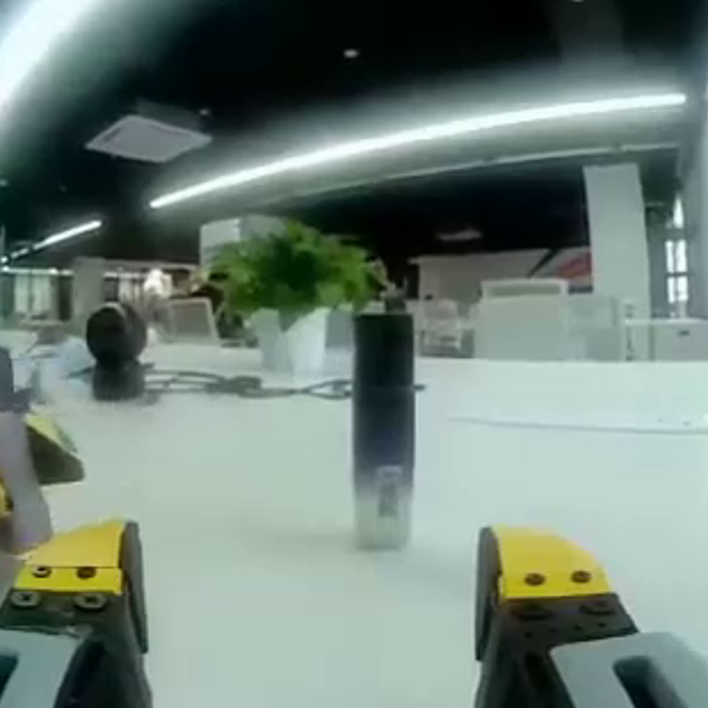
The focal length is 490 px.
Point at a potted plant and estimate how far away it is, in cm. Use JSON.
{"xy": [284, 279], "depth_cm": 93.5}
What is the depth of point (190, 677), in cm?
12.0
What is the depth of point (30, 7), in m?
2.045
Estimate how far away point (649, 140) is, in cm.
379.1
